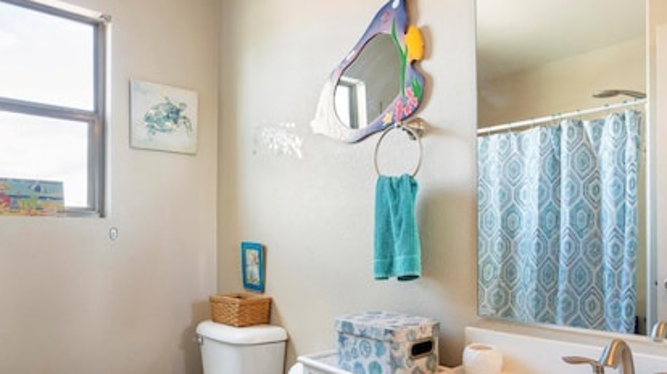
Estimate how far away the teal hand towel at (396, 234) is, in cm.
132.8
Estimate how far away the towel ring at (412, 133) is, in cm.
139.6
